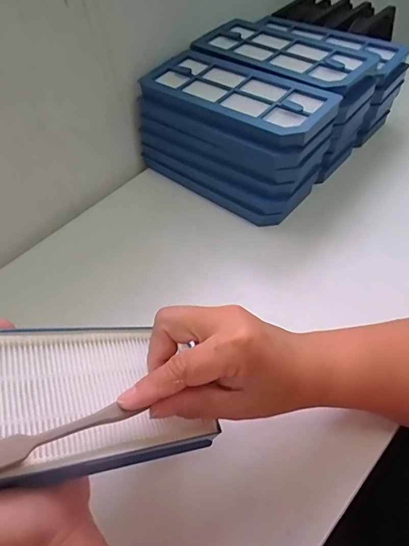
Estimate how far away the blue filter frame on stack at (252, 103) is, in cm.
43.9
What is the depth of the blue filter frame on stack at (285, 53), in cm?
48.0
